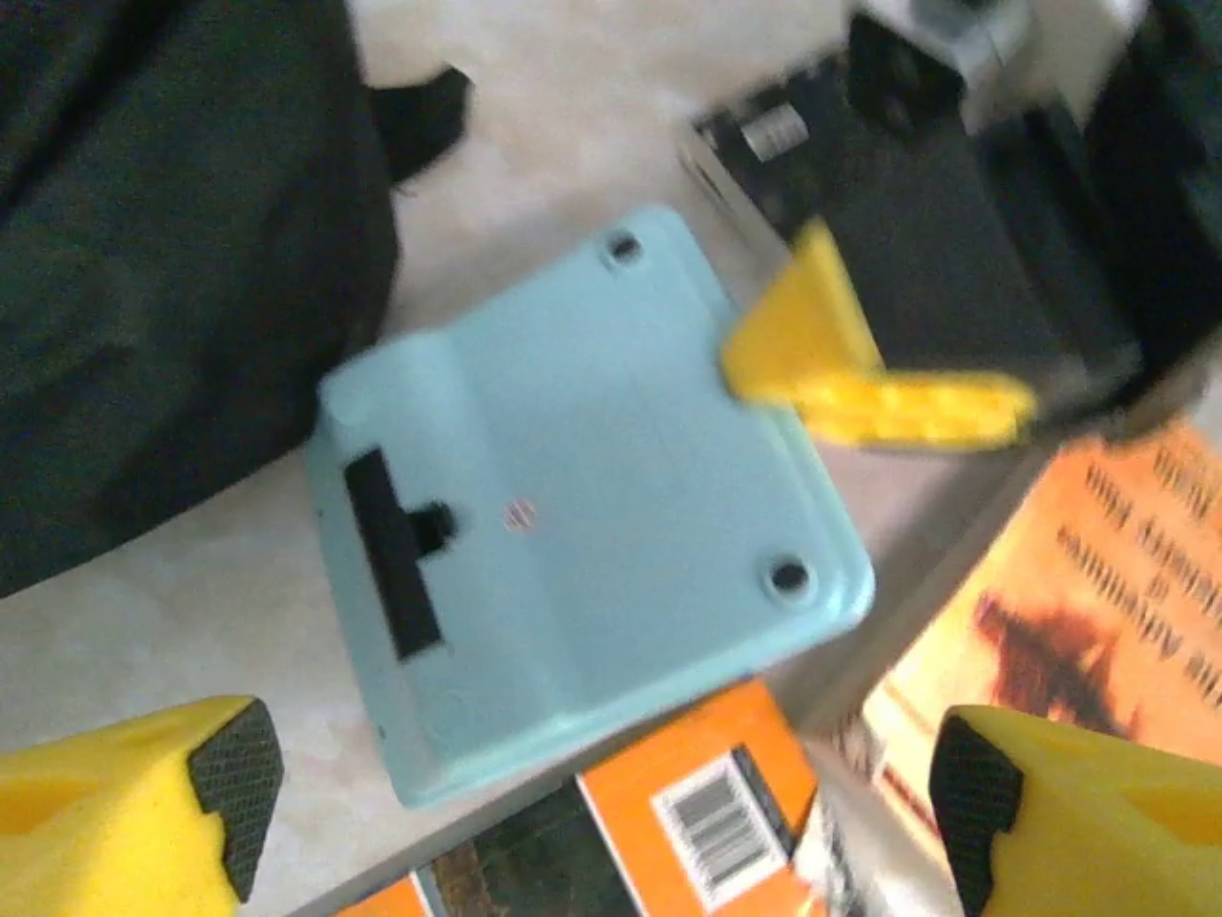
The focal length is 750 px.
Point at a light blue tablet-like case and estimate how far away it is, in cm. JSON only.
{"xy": [575, 539], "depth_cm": 17.4}
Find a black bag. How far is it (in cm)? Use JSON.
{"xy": [197, 228], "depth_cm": 17.1}
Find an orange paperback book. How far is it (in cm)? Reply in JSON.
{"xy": [1083, 621], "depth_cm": 23.5}
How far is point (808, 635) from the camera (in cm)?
15.8
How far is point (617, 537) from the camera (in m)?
0.171
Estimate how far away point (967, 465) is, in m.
0.272
